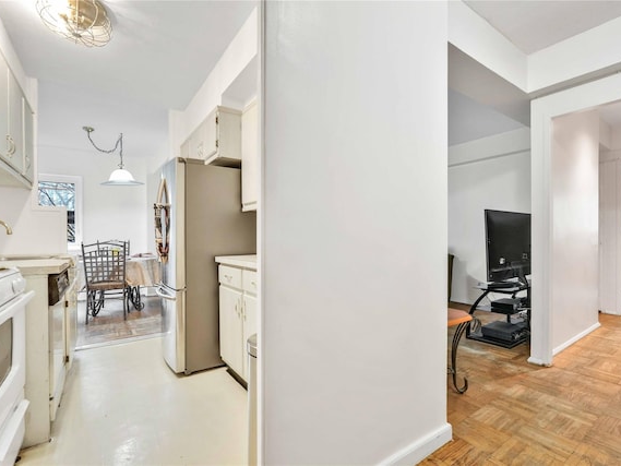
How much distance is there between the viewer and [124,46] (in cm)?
249

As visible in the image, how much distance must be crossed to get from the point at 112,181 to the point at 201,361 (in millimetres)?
3112

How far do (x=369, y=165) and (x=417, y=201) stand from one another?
0.34 meters

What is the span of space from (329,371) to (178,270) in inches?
67.0

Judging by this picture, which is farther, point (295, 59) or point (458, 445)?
point (458, 445)

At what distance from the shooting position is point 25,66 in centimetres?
273

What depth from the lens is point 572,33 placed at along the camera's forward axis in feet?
7.43

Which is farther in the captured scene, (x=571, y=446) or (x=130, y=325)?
(x=130, y=325)

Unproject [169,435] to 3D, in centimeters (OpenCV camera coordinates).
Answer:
(-76, 110, 178)

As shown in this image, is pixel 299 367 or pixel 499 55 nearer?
pixel 299 367

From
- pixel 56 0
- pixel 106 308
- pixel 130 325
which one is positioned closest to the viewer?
pixel 56 0

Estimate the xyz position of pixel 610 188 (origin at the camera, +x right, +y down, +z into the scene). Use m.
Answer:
(4.02, -0.60, 4.23)

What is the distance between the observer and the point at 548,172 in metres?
2.60

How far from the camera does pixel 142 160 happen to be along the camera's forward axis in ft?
19.9

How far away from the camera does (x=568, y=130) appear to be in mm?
2873

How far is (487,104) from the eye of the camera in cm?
279

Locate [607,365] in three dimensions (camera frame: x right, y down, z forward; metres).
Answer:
(2.43, 1.08, 2.59)

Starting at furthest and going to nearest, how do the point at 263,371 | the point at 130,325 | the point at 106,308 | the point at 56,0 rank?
1. the point at 106,308
2. the point at 130,325
3. the point at 56,0
4. the point at 263,371

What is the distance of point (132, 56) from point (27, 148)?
1.09 m

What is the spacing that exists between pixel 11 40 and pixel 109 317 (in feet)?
10.3

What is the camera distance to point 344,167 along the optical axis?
4.19 feet

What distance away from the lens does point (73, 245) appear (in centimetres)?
541

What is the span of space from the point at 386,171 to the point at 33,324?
77.4 inches
